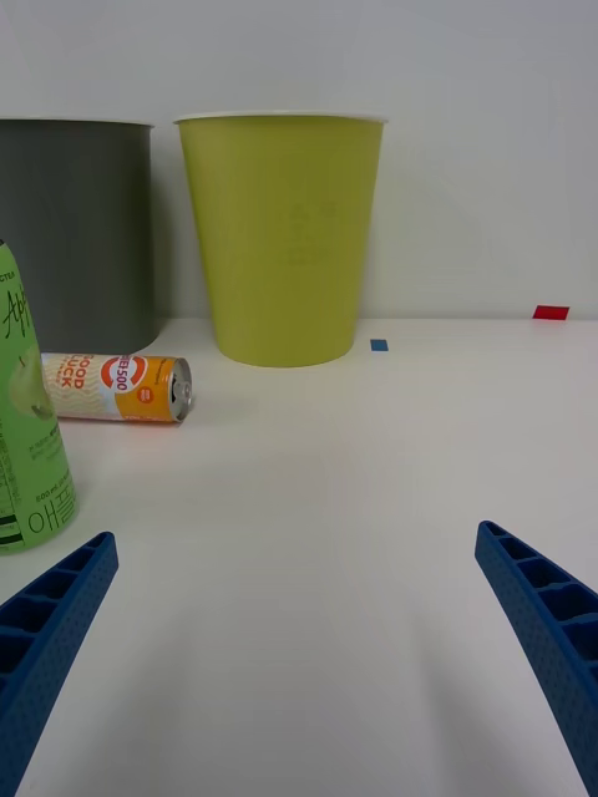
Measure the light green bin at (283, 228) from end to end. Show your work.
Actual size ≈ 22.6 cm
Edge pixels: (280, 113), (280, 365)
Size in the image = 365 − 113 = 252 px
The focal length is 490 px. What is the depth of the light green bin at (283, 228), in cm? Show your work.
Depth = focal length × actual size / size in the image = 490 × 22.6 / 252 = 43.9 cm
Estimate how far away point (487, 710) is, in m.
0.194
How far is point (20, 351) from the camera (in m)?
0.237
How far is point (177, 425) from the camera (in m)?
0.401
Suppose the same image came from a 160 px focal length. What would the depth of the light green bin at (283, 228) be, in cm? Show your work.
Depth = focal length × actual size / size in the image = 160 × 22.6 / 252 = 14.3 cm
